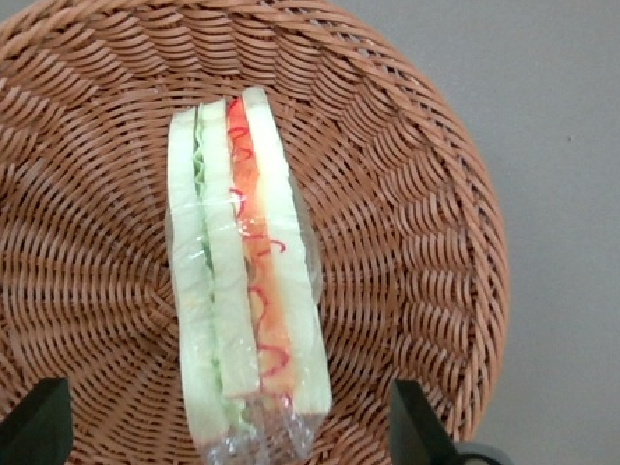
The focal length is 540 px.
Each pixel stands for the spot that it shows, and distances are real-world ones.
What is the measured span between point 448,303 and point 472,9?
0.507ft

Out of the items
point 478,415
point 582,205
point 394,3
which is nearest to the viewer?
point 478,415

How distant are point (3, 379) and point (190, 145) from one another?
6.96 inches

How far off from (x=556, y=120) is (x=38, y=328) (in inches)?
11.81

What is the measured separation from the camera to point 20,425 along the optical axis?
0.390ft

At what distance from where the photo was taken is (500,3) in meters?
0.288

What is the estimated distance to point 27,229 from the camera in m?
0.272

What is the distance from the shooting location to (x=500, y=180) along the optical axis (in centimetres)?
30.3

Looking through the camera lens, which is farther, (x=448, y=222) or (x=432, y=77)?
(x=432, y=77)

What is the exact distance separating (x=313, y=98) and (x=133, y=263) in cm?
12.5

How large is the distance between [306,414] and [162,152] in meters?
0.156

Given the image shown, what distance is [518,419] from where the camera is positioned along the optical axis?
326 millimetres

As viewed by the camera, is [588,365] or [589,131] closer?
[589,131]

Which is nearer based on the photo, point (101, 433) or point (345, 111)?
point (345, 111)

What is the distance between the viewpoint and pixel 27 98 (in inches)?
9.55

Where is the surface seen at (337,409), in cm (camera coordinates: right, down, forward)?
(1.4, 9.6, 29.9)

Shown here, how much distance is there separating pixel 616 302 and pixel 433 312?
12.1 cm

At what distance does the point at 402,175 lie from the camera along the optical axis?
0.877 ft

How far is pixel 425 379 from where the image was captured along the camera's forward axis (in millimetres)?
276

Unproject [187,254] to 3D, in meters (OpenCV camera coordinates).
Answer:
(-0.043, 0.008, 0.186)

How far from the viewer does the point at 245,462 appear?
0.556ft

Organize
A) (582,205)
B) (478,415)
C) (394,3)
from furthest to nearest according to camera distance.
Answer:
(582,205), (394,3), (478,415)

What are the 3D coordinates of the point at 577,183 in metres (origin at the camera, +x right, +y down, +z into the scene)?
(0.147, -0.027, 0.307)
